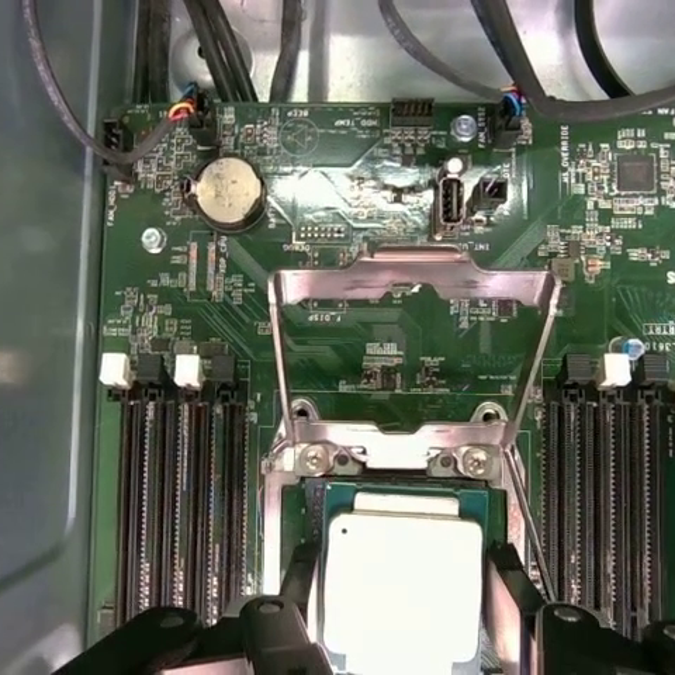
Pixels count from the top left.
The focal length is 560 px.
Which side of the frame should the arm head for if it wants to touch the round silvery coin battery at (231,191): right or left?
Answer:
Left.
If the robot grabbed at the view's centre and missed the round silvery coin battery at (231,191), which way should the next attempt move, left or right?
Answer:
Left.
